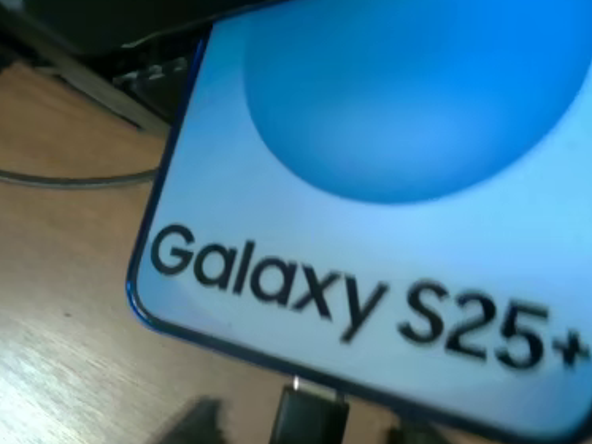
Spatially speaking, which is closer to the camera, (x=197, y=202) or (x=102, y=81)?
(x=197, y=202)

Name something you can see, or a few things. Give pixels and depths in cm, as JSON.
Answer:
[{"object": "charger", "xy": [307, 436], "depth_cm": 7.8}]

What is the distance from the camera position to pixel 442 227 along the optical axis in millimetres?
74

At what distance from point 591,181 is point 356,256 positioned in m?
0.034

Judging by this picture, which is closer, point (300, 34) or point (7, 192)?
point (300, 34)

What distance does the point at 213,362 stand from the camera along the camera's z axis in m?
0.368

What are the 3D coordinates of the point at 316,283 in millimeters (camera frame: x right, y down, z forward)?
(3, 9, 78)

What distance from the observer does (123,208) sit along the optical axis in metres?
0.424

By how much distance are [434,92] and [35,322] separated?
1.393 feet

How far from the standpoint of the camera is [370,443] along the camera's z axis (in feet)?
1.064

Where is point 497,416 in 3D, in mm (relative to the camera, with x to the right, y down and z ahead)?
(26, 25, 65)

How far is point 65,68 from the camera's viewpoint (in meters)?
0.118

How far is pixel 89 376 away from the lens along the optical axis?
1.291 feet

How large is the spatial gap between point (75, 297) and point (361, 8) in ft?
1.275

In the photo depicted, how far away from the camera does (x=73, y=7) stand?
92mm

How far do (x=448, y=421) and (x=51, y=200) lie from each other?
445 mm

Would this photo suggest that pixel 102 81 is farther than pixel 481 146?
Yes

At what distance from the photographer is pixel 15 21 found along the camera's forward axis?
94 mm
